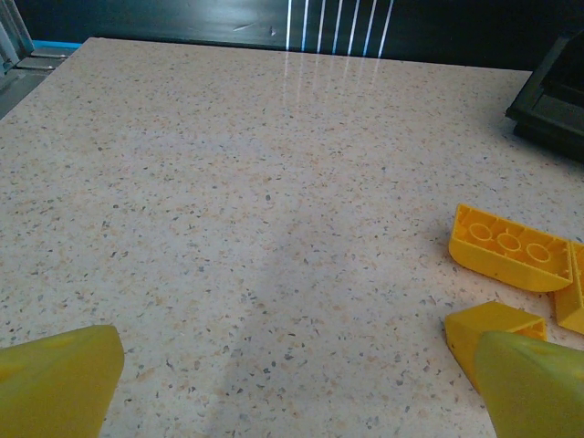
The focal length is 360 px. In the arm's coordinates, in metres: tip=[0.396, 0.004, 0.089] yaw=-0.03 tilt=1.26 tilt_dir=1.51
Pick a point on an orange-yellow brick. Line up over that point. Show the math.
Orange-yellow brick: at (494, 321)
Going straight down, the gripper lands at: (281, 430)
Gap right in the picture ~ 0.097 m
Gap up in the picture ~ 0.042 m
Picture right, in the arm's axes = (cos(yaw), sin(yaw)) = (cos(-0.03), sin(-0.03)) = (1.000, -0.030)
Picture up, in the arm's axes = (-sin(yaw), cos(yaw)) = (0.030, 1.000)
Move = gap right * picture right + gap up * picture up = 0.097 * (1.000, -0.030) + 0.042 * (0.030, 1.000) = (0.098, 0.039) m
New position = tip + move = (0.396, 0.004) + (0.098, 0.039) = (0.494, 0.043) m
Distance to move = sqrt(0.098**2 + 0.039**2) = 0.105 m
Lined up to begin with (within 0.02 m)? 0.105 >= 0.02, so no
